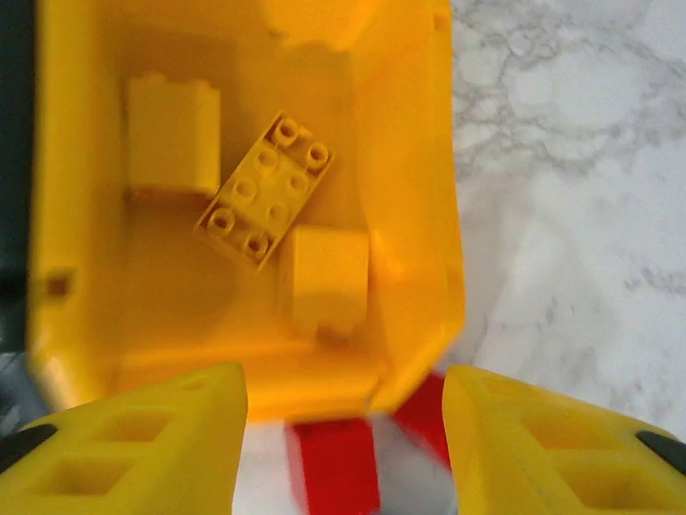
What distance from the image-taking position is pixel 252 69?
0.638 feet

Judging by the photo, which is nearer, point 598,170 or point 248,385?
point 248,385

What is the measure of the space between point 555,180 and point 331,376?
197 mm

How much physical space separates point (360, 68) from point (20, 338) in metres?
0.164

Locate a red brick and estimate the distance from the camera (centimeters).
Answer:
(338, 466), 17.0 centimeters

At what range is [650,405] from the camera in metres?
0.282

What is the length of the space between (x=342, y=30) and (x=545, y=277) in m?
0.182

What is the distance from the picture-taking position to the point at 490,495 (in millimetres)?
67

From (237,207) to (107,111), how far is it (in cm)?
6.0

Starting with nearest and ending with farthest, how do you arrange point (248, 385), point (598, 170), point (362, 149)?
point (248, 385), point (362, 149), point (598, 170)

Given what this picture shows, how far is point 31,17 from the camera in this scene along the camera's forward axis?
101 millimetres

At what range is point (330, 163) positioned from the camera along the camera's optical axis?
0.203 m

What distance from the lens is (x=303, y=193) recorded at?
0.591 feet

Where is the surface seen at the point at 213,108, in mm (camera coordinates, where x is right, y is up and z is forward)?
(-48, 55, 158)

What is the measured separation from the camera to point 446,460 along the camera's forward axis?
0.584ft

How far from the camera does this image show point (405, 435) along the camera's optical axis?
8.50 inches

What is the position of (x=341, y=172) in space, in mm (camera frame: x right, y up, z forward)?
(0, 40, 204)

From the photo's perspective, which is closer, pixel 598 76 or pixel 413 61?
pixel 413 61
